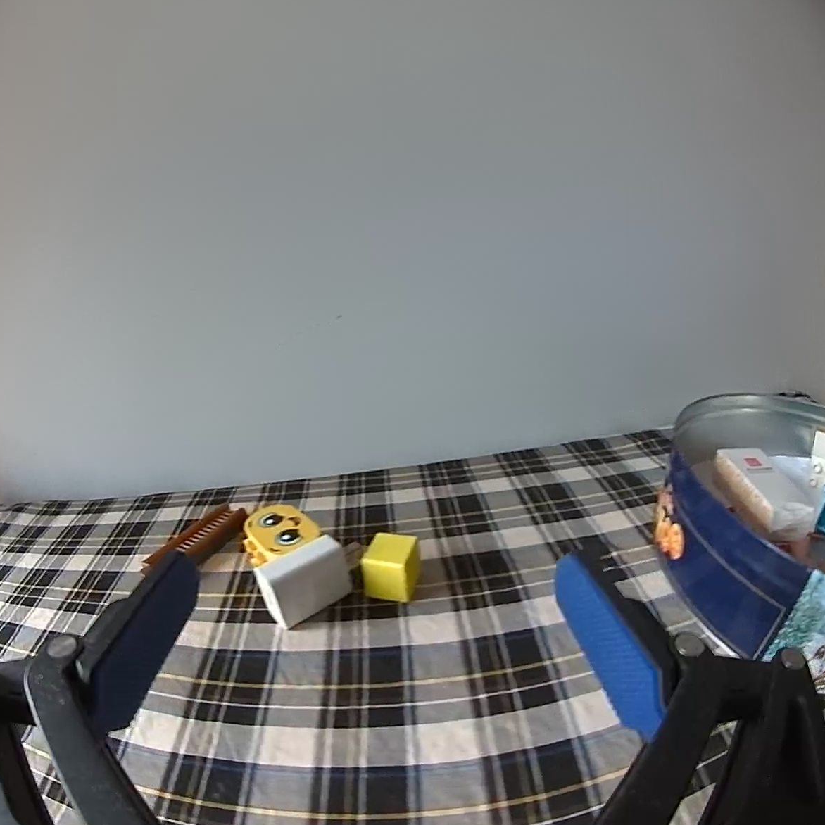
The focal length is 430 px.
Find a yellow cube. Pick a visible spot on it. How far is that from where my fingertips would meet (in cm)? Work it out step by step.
Where the fingertips would meet: at (374, 543), depth: about 13.1 cm
Yellow cube: at (391, 564), depth: about 22.0 cm
Forward = object depth - fingertip depth = 22.0 - 13.1 = 8.9 cm
Right of the fingertips: about 0.9 cm
Down from the fingertips: about 3.6 cm
Total distance = sqrt(forward^2 + right^2 + down^2) = sqrt(8.9^2 + 0.9^2 + 3.6^2) = 9.6 cm
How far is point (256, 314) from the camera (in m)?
0.351
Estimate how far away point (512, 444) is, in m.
0.389
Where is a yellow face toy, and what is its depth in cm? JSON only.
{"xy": [279, 533], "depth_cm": 25.5}
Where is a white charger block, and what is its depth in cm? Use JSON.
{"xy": [302, 581], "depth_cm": 21.5}
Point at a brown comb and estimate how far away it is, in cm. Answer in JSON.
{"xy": [196, 544], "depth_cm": 28.0}
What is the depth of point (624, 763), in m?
0.112
